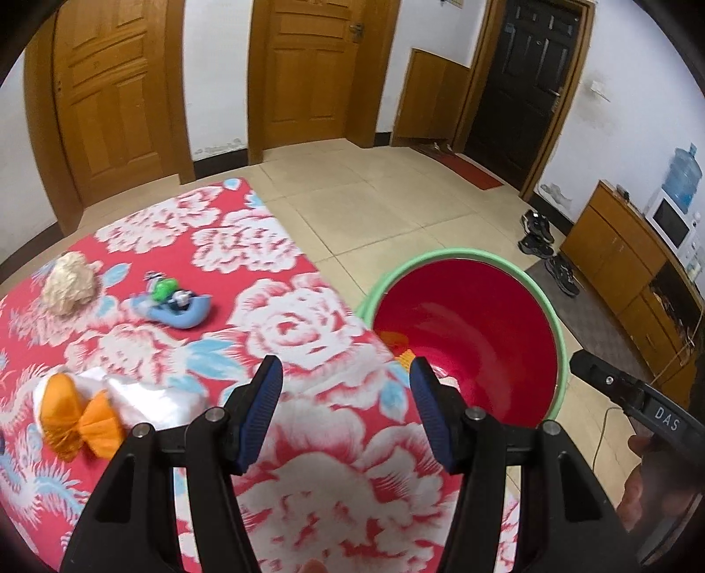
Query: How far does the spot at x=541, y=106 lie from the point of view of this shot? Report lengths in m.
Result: Around 1.39 meters.
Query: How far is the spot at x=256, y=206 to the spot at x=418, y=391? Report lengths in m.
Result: Around 0.27 meters.
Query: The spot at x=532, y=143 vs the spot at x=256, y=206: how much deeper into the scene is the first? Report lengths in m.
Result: Around 1.35 meters.
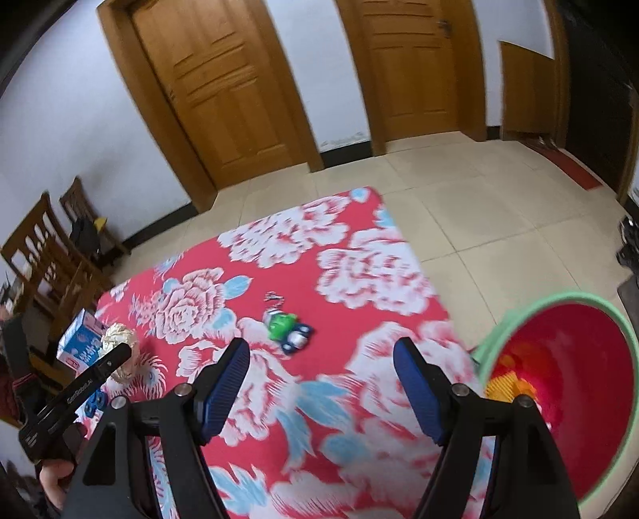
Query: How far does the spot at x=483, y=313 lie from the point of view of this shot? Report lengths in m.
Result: Around 0.69 meters.
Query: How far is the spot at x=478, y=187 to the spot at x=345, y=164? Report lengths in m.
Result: Around 0.88 meters.
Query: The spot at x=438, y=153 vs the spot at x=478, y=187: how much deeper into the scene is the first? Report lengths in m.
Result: Around 0.29 meters.
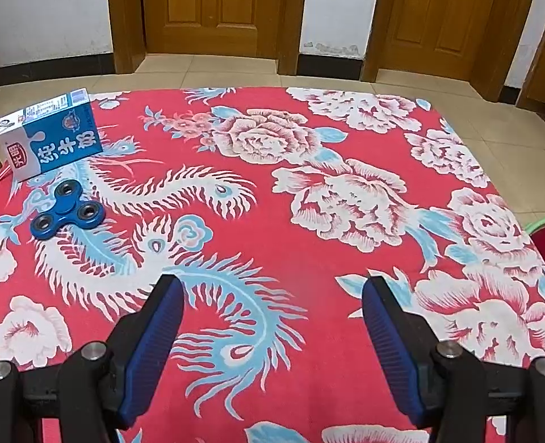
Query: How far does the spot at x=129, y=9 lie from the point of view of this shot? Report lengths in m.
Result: Around 1.49 meters.
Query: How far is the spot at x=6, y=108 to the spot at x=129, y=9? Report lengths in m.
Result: Around 0.87 meters.
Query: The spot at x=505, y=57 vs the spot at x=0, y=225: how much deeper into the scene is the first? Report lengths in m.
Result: Around 1.34 meters.
